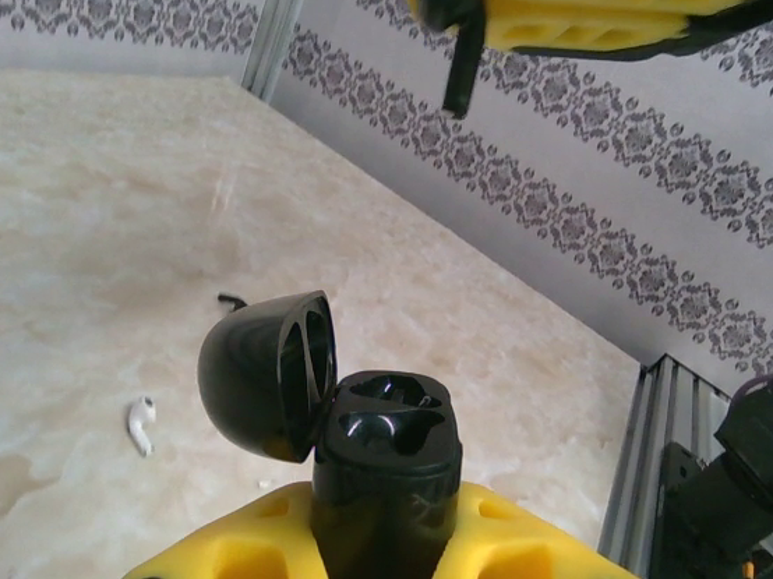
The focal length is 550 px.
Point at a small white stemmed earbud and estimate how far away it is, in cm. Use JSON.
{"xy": [137, 423], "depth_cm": 30.4}
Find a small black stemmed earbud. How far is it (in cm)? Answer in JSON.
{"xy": [461, 66], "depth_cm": 11.4}
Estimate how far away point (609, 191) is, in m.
0.69
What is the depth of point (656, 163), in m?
0.66
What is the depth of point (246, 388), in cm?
7.2
